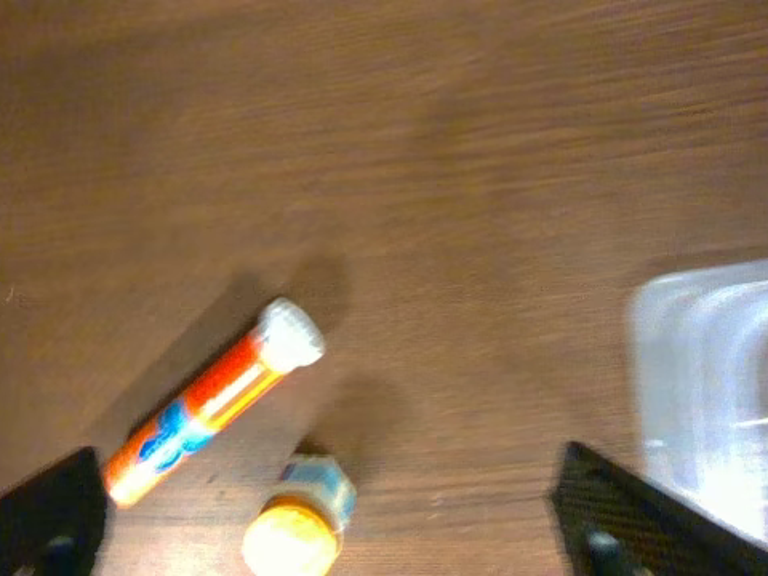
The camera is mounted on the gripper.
Input: Give the along-axis distance from the fingertip plane to the container @ (738, 325). Report lengths in metres.
Output: 0.127 m
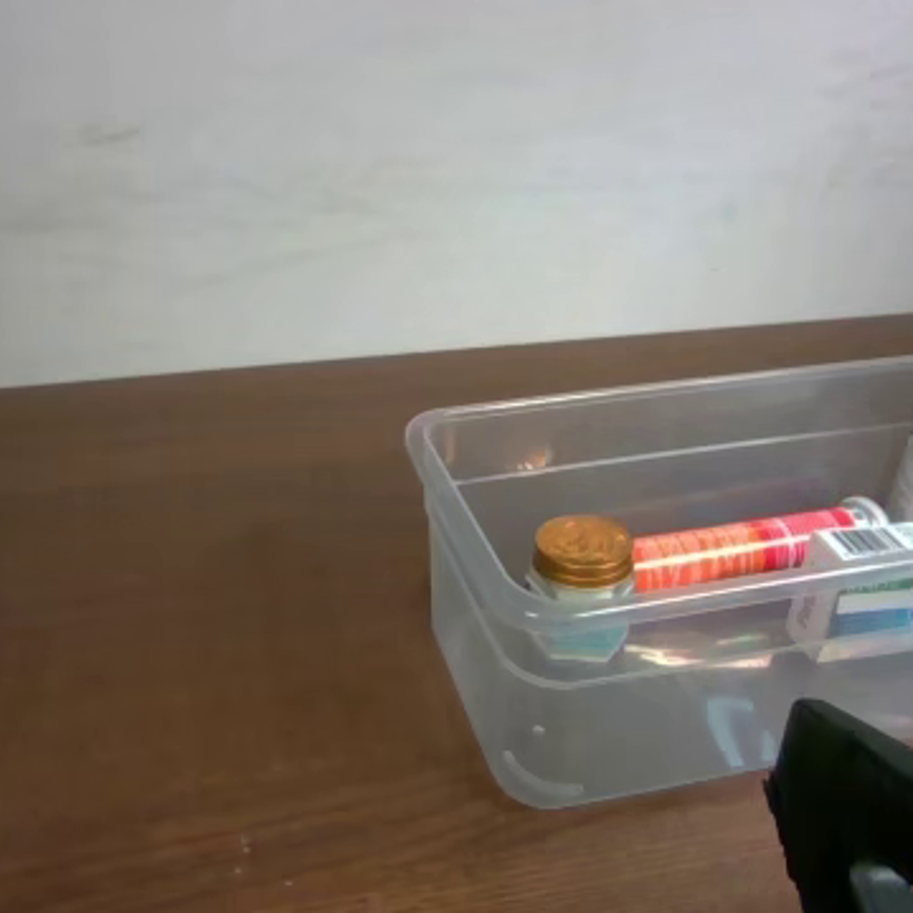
Input: Give the along-axis distance from the fingertip plane to the container @ (706, 452). Report lengths in metres.
Output: 0.259 m
